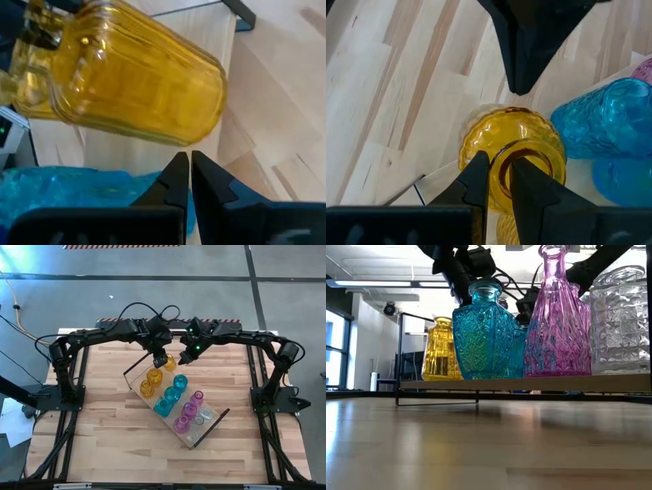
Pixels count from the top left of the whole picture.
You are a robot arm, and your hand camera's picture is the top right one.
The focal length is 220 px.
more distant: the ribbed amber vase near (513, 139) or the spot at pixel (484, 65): spot at pixel (484, 65)
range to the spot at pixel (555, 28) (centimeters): 13
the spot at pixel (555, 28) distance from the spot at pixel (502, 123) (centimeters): 7
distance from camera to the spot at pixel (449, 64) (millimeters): 279
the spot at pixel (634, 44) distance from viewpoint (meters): 0.35
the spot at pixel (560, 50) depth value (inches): 12
